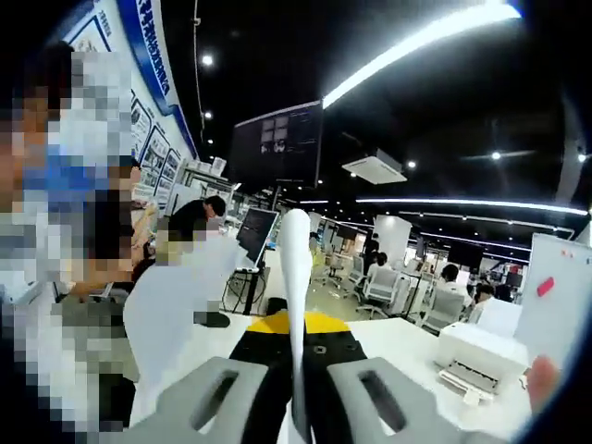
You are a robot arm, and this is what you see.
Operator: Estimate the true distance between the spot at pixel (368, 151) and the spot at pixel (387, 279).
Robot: around 216.4 centimeters
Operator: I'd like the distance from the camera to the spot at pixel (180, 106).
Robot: around 237.8 centimeters
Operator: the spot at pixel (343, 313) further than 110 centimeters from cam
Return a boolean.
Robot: true
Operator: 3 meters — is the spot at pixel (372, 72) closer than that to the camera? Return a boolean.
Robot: true
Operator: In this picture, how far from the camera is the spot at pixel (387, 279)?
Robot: around 288.0 centimeters
